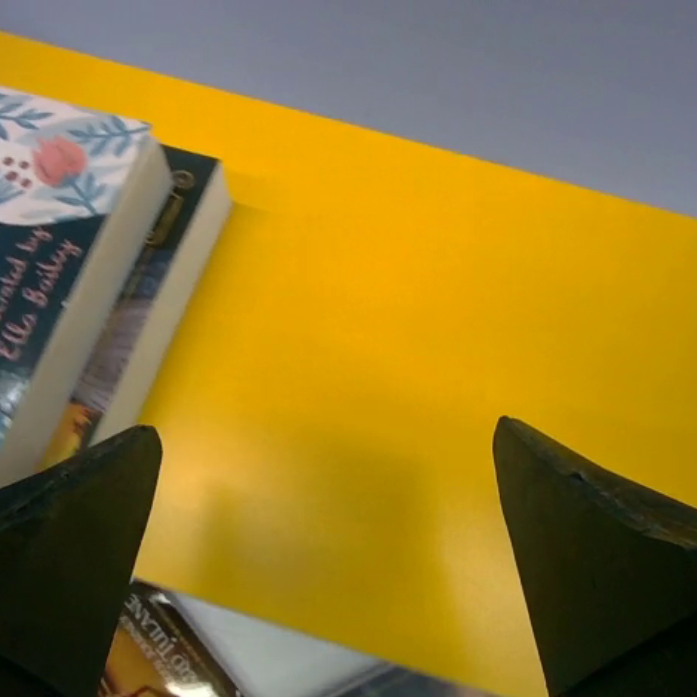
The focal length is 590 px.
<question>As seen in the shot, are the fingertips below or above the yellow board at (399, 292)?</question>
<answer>Below.</answer>
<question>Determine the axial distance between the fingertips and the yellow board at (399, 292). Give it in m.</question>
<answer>0.084 m.</answer>
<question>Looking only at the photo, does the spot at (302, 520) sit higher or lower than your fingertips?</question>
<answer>Lower.</answer>
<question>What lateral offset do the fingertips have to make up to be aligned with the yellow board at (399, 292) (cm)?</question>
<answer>Right: 2.6 cm.</answer>
